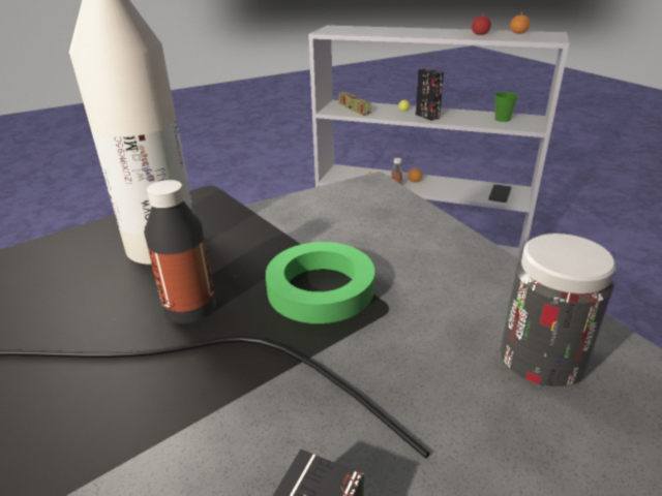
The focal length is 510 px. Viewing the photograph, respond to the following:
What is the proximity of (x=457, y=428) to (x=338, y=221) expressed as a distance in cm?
34.3

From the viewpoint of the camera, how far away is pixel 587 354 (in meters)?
0.41

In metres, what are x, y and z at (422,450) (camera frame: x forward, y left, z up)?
(0.372, -0.067, -0.147)

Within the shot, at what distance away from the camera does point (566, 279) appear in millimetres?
369

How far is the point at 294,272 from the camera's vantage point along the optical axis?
0.57 meters

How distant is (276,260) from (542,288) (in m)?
0.28

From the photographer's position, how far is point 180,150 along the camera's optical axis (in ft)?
1.88

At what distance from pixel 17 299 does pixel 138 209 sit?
15.9 centimetres

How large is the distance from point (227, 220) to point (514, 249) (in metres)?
1.84

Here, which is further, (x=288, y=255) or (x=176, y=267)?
(x=288, y=255)

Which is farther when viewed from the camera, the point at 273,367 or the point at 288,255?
the point at 288,255

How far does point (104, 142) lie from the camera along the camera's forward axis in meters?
0.53

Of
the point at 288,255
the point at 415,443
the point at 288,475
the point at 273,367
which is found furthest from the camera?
the point at 288,255

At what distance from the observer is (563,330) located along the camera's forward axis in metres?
0.39

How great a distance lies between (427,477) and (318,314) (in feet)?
0.61

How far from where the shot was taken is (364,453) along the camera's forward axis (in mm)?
378

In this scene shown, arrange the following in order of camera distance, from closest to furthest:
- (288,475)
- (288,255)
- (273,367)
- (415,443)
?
1. (288,475)
2. (415,443)
3. (273,367)
4. (288,255)

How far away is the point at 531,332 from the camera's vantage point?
40.4 centimetres

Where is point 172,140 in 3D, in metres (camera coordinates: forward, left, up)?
(0.551, 0.171, 0.116)

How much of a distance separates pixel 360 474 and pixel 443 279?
0.28 metres

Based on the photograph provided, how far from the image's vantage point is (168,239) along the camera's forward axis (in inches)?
18.01

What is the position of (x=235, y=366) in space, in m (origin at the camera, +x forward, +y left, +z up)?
(0.456, 0.085, -0.105)

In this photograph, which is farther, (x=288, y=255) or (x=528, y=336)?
(x=288, y=255)
